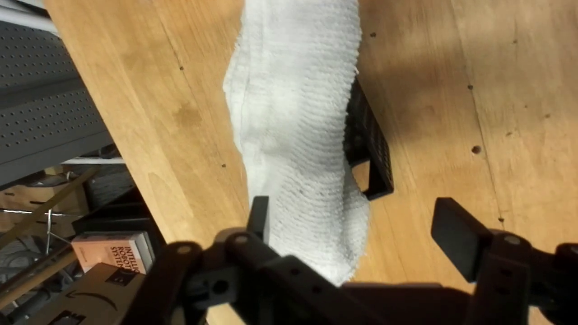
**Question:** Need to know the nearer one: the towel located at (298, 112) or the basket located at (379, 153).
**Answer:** The towel, by the look of it.

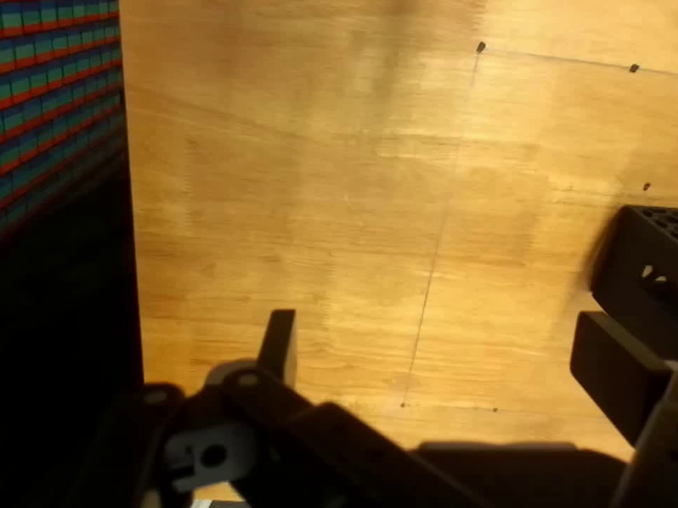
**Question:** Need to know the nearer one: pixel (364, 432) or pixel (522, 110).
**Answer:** Pixel (364, 432), by the look of it.

